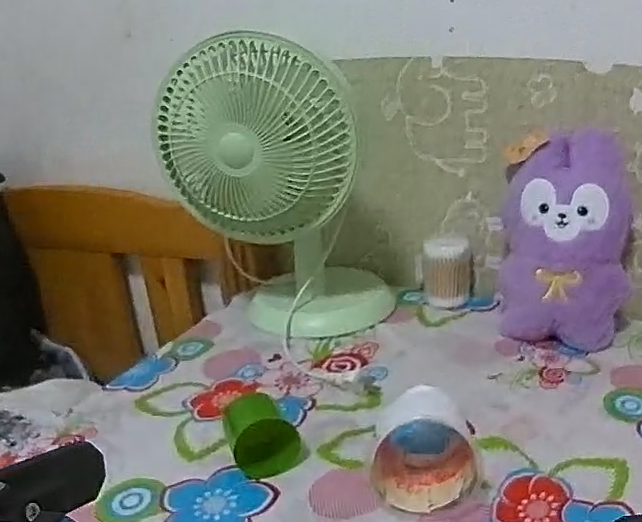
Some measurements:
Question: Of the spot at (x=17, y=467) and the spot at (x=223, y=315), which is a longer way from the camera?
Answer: spot at (x=223, y=315)

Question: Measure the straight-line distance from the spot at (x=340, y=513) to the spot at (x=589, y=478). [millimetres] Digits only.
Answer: 185

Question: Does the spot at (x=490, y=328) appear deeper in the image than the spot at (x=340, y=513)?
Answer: Yes

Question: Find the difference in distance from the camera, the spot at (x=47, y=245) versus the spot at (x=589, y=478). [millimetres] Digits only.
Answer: 668

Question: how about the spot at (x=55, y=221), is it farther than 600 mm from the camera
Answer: Yes

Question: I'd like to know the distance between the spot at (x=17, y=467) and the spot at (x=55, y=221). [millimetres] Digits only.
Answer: 972

